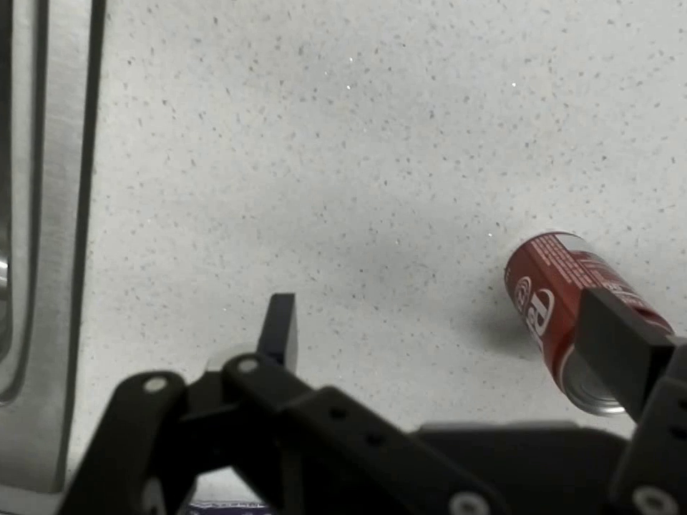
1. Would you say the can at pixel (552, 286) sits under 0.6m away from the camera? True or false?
true
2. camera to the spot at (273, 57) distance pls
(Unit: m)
0.285
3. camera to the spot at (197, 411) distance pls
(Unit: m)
0.107
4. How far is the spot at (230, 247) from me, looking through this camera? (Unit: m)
0.334
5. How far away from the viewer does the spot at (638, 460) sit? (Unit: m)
0.077
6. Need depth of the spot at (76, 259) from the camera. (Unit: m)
0.337
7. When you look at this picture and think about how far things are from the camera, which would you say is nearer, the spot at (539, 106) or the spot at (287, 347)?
spot at (287, 347)
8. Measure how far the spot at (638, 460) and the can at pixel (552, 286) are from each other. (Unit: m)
0.205
